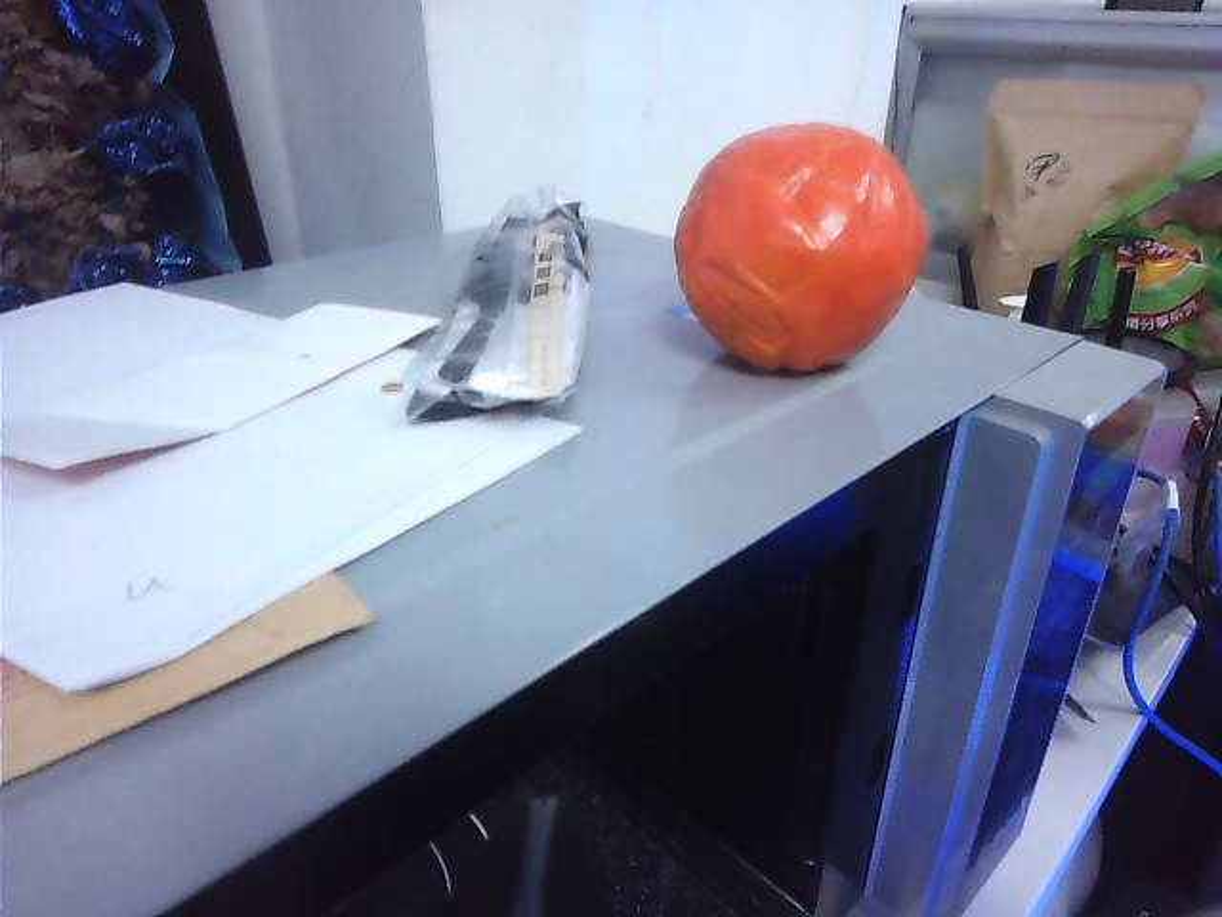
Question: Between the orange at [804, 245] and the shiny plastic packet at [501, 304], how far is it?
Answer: It's about 11.1 centimetres.

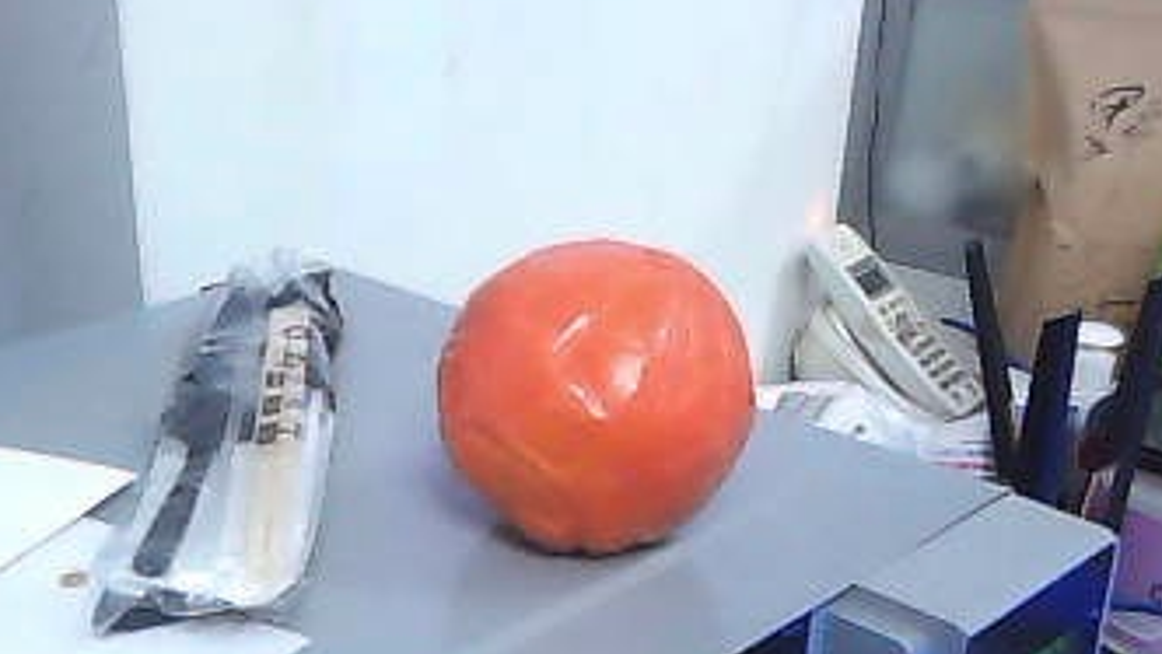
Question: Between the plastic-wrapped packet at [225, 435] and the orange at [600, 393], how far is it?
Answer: It's about 12.0 centimetres.

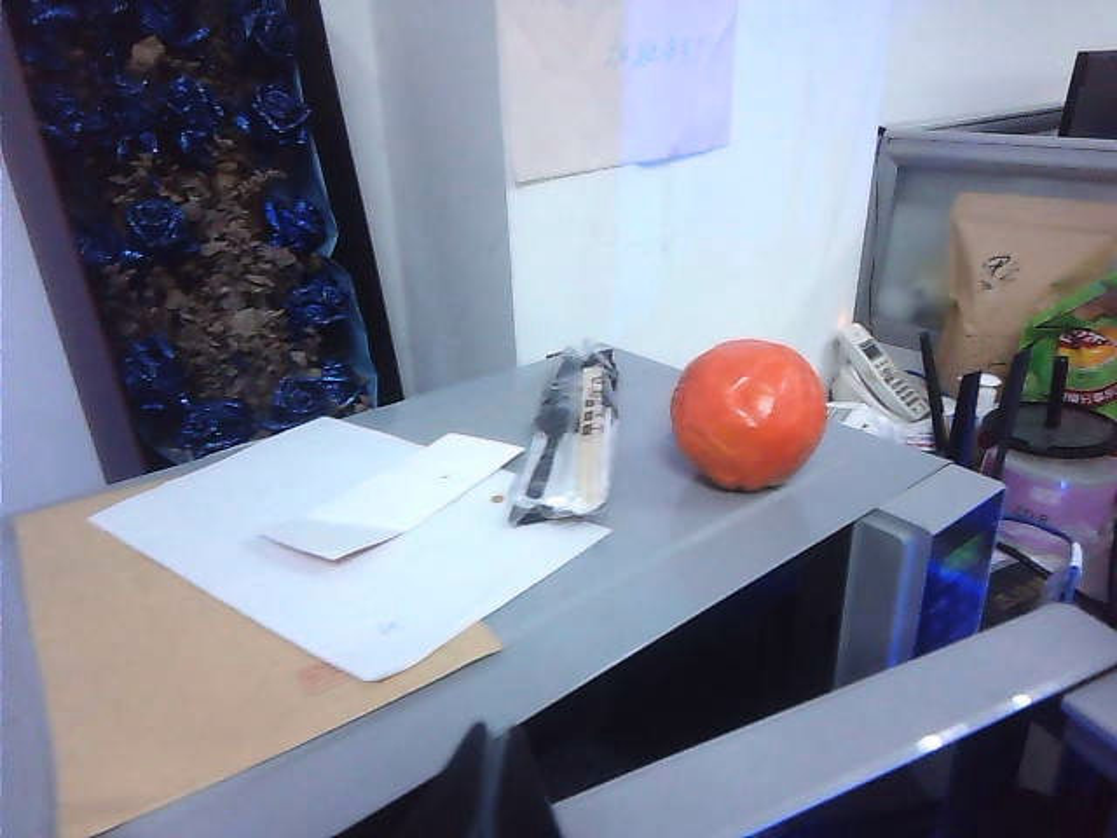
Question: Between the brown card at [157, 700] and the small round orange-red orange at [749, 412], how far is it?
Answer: It's about 26.3 centimetres.

